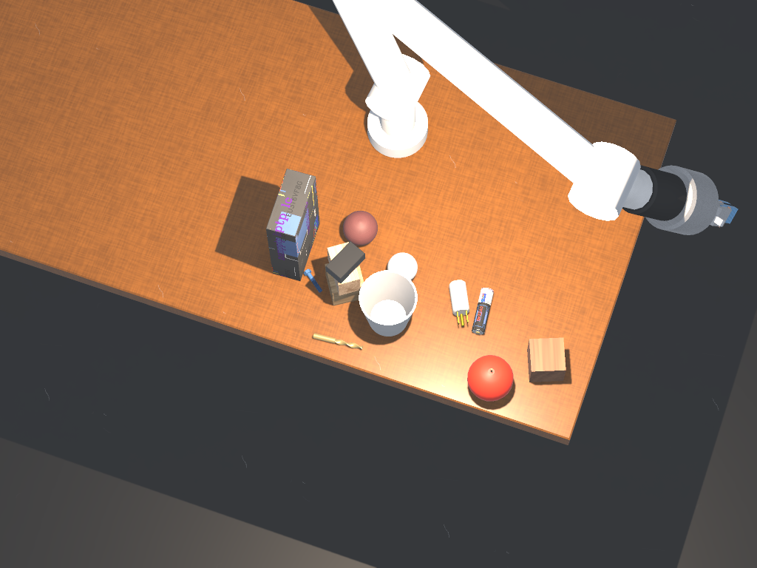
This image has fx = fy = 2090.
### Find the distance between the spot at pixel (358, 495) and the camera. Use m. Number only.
3.65

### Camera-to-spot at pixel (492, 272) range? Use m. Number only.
2.97

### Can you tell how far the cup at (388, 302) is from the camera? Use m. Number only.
2.95

